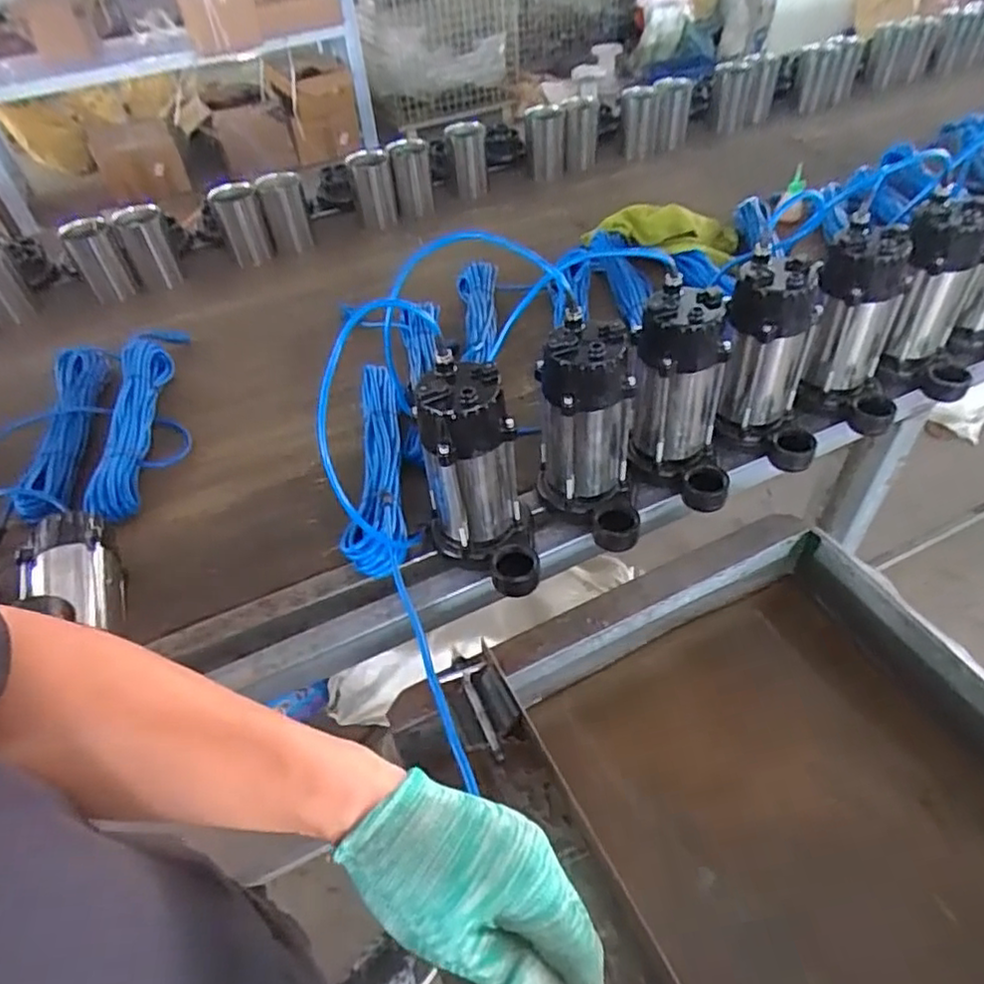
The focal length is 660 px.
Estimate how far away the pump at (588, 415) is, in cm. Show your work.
Edge pixels: (594, 322), (602, 549)
Actual size ~ 25.9 cm
Apparent size = sqrt((602 - 594)**2 + (549 - 322)**2) = 227 px
Distance = focal length * actual size / apparent size = 660 * 25.9 / 227 = 75.3 cm
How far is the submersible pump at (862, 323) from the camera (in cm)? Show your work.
Edge pixels: (894, 225), (857, 433)
Actual size ~ 27.6 cm
Apparent size = sqrt((894 - 857)**2 + (433 - 225)**2) = 211 px
Distance = focal length * actual size / apparent size = 660 * 27.6 / 211 = 86.3 cm
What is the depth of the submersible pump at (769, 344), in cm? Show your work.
Edge pixels: (787, 256), (778, 469)
Actual size ~ 26.8 cm
Apparent size = sqrt((787 - 778)**2 + (469 - 256)**2) = 213 px
Distance = focal length * actual size / apparent size = 660 * 26.8 / 213 = 83.0 cm
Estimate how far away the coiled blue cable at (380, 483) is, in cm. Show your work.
Edge pixels: (389, 374), (362, 575)
Actual size ~ 27.3 cm
Apparent size = sqrt((389 - 362)**2 + (575 - 374)**2) = 203 px
Distance = focal length * actual size / apparent size = 660 * 27.3 / 203 = 88.8 cm
